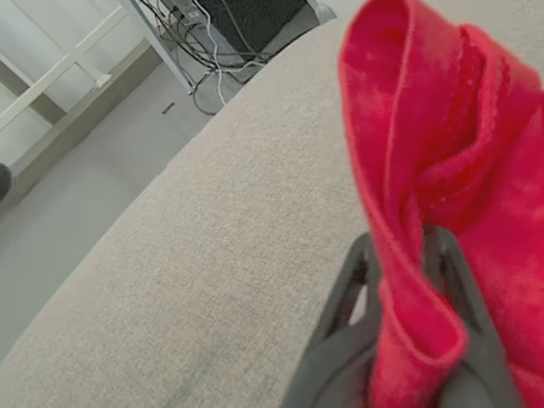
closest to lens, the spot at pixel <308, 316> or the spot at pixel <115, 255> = the spot at pixel <308, 316>
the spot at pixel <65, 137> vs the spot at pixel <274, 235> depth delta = 220.0 centimeters
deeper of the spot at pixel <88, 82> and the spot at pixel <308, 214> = the spot at pixel <88, 82>
